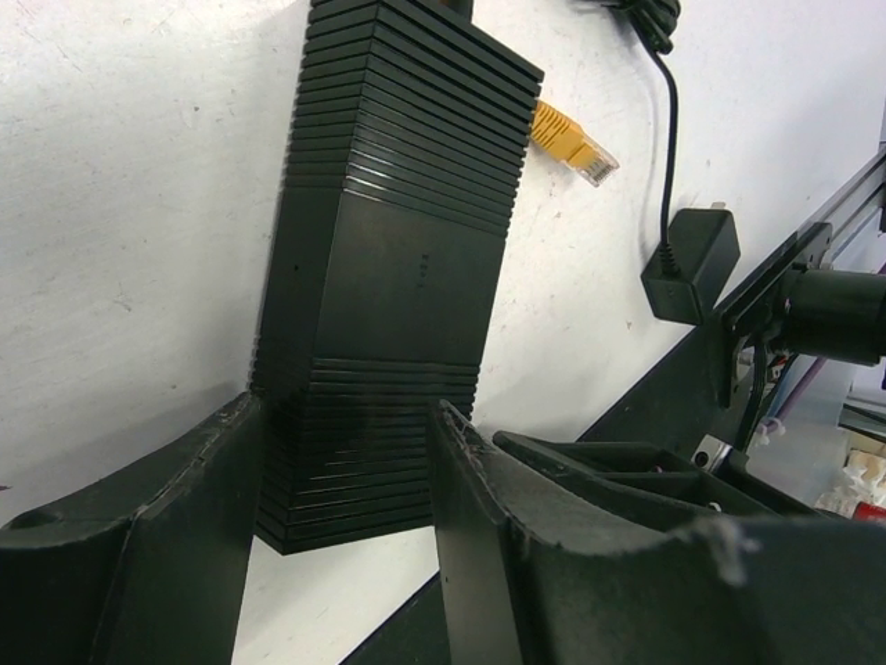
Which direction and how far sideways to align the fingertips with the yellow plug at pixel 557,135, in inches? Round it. 3 inches to the right
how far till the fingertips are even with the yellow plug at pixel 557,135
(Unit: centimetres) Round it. 11 centimetres
